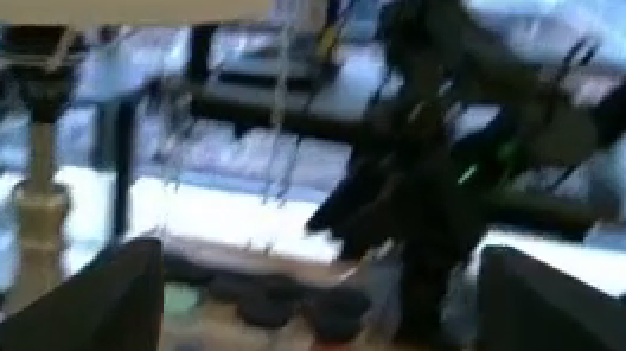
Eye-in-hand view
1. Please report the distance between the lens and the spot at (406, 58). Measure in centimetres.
87.8 cm.
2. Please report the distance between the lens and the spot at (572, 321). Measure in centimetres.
8.3 cm.
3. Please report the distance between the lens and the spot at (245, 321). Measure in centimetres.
63.1 cm.
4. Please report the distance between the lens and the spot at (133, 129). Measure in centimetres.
245.5 cm.
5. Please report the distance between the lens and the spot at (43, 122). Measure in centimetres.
42.4 cm.
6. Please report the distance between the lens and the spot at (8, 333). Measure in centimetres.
7.4 cm.
